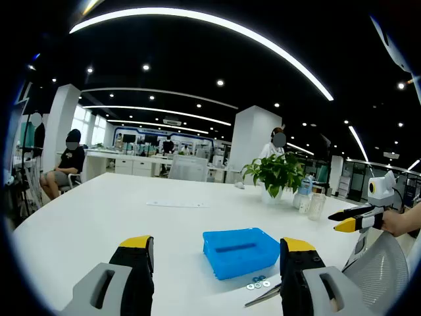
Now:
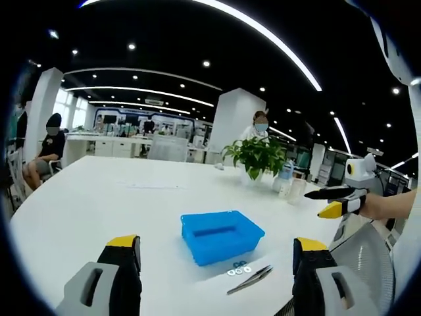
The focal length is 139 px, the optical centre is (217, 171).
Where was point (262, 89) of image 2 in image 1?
[277, 104]
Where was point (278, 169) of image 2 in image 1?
[297, 185]
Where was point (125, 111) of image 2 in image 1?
[144, 131]
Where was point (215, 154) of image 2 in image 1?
[235, 173]
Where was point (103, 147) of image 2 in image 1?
[123, 166]
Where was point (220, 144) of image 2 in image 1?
[239, 163]
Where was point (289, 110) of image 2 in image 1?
[304, 124]
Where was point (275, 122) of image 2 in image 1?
[292, 137]
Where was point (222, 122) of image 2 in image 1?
[240, 140]
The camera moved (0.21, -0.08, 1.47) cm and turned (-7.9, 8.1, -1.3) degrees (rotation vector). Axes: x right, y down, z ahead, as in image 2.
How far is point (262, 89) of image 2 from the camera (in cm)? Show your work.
Same point in image 1: (277, 104)
Lens distortion: too large to triangulate
Depth by eye ≈ 290.6 cm
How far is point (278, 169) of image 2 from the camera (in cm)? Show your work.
Same point in image 1: (297, 185)
Lens distortion: too large to triangulate
Depth by eye ≈ 80.8 cm
